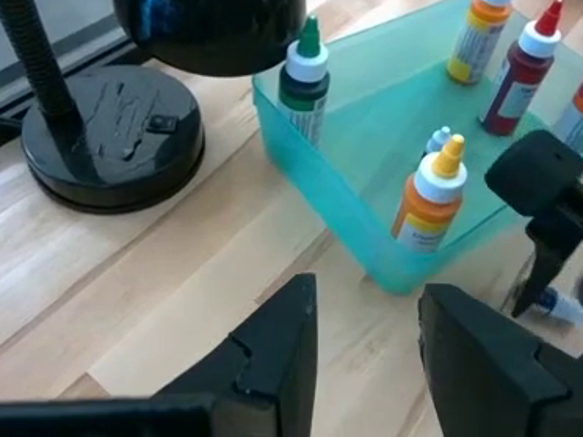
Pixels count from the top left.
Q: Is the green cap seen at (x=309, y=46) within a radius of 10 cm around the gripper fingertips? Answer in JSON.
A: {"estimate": false}
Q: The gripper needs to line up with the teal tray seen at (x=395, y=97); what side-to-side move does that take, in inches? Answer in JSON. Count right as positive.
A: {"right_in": 1.9}
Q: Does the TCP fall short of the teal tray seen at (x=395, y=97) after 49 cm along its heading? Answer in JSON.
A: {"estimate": false}
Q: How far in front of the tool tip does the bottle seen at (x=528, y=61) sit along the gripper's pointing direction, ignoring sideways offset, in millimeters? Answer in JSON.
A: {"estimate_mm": 301}
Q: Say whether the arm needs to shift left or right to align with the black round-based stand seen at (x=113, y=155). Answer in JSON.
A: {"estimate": "left"}
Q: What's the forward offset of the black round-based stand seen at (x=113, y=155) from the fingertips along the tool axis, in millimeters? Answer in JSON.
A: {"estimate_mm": 244}
